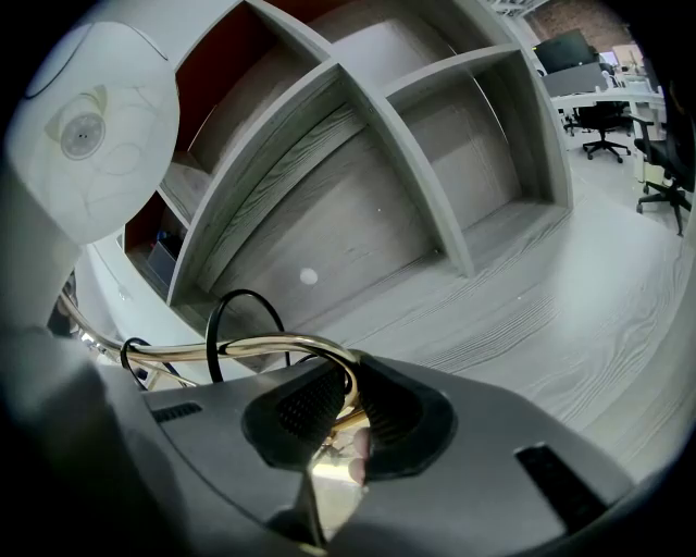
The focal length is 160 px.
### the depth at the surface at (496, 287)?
7.1 inches

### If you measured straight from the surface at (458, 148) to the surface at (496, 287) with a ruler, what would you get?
10.0 inches

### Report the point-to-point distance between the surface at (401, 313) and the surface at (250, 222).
13.5 inches

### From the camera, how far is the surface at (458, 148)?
8.8 inches

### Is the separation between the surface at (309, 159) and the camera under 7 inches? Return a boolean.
false

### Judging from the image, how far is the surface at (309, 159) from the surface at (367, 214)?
5.7 inches

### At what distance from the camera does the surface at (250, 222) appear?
11.9 inches

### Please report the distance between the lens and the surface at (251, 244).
14.0 inches

